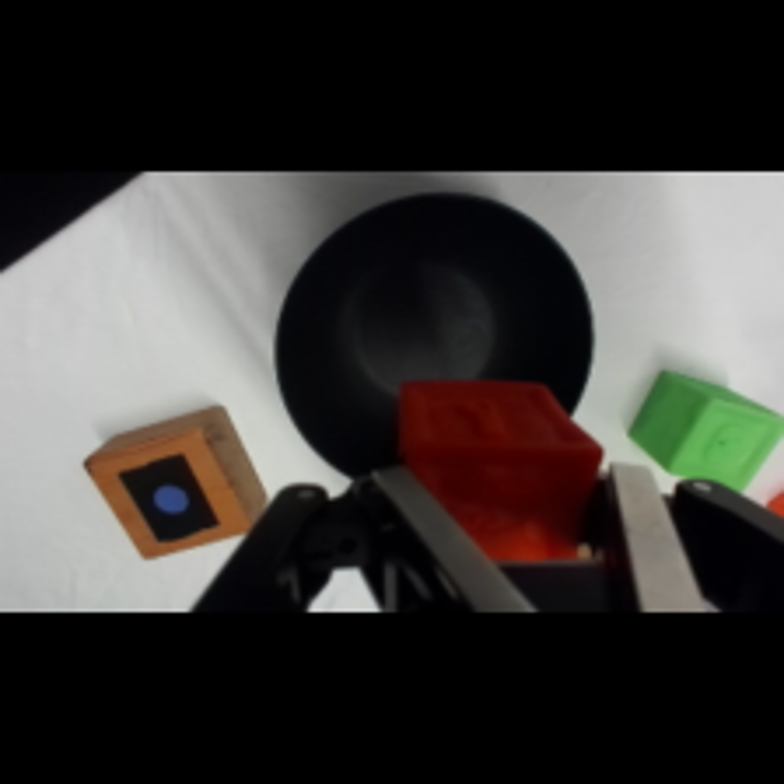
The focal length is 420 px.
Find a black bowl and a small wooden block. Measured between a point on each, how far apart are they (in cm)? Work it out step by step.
Black bowl: at (421, 288), depth ~ 27.4 cm
Small wooden block: at (187, 484), depth ~ 28.2 cm
Difference in the image plane ~ 20.2 cm
Depth difference = 28.2 - 27.4 = 0.8 cm
Distance = sqrt(difference in the image plane**2 + depth difference**2) = sqrt(20.2**2 + 0.8**2) = 20.2 cm
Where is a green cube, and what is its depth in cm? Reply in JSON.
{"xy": [691, 428], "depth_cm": 26.2}
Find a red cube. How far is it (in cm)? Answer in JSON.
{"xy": [505, 460], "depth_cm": 11.6}
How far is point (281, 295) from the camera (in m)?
0.277
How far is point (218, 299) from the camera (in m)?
0.277
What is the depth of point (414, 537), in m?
0.086
